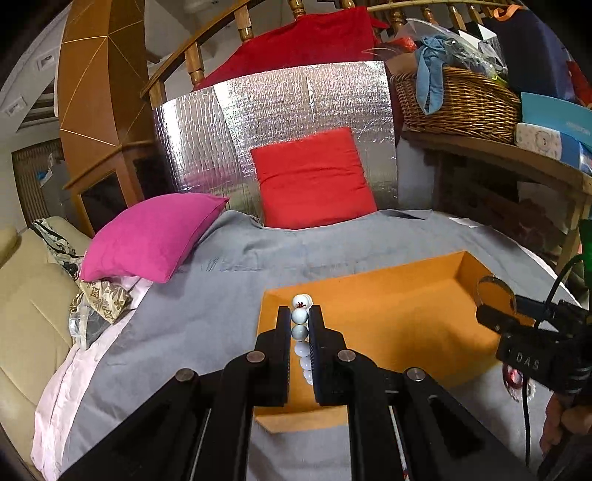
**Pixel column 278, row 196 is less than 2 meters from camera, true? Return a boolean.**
True

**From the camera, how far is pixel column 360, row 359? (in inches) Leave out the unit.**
2.8

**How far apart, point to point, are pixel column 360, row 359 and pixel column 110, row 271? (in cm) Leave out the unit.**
57.3

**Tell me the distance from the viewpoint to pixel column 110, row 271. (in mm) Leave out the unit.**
406

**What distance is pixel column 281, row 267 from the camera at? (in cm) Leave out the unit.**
50.4

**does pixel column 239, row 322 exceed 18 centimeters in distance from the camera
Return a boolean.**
True

